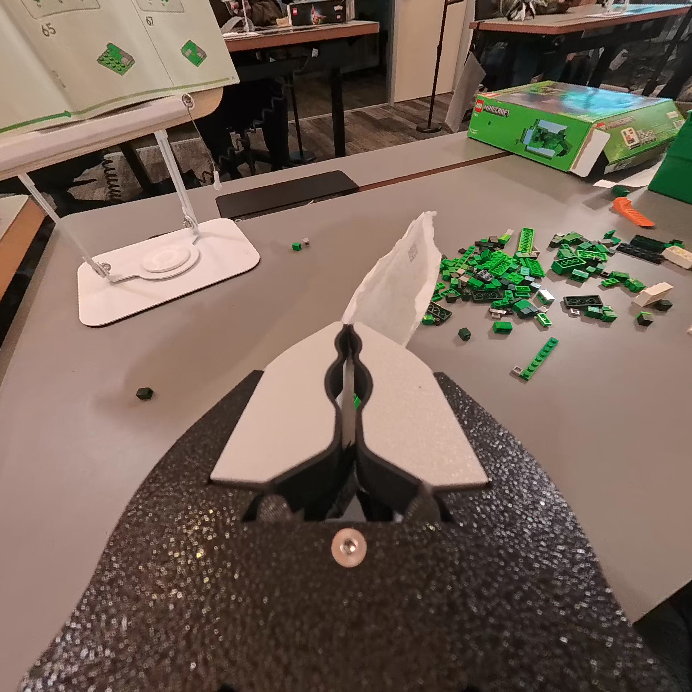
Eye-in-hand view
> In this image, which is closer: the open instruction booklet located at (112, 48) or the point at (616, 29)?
The open instruction booklet located at (112, 48)
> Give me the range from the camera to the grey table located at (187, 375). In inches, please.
11.4 inches
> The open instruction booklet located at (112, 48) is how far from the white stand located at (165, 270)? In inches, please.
8.3 inches
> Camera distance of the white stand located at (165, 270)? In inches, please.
15.3 inches
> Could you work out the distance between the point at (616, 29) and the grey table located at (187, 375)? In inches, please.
131.1 inches
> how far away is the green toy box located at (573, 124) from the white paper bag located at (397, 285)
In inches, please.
23.8 inches
